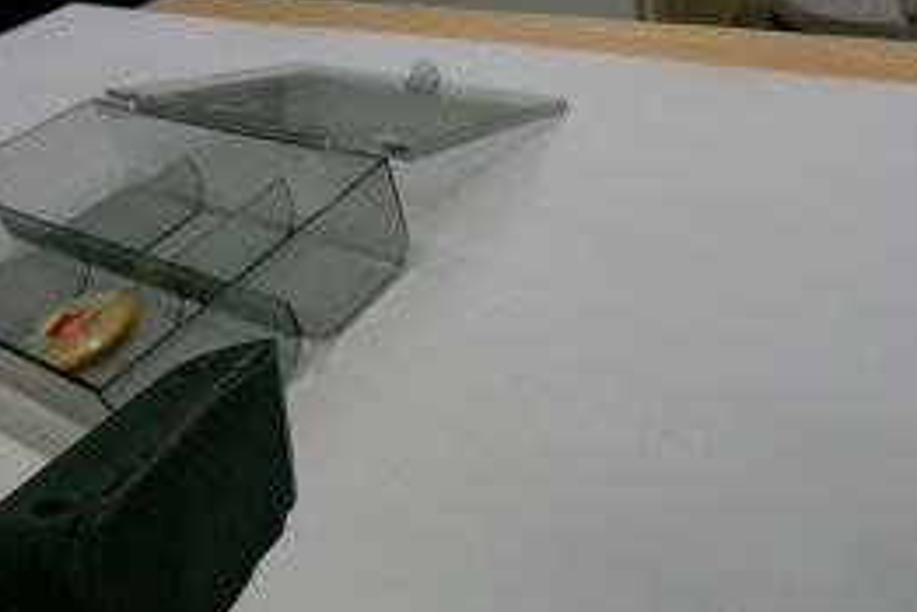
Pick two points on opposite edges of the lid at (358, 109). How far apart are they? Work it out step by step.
Real size ≈ 17.8 cm
Endpoints: (163, 115), (565, 104)
Apparent size = √((565 − 163)² + (115 − 104)²) = 402 px
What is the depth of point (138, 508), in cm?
6.3
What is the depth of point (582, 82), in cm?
39.6
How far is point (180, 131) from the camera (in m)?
0.323
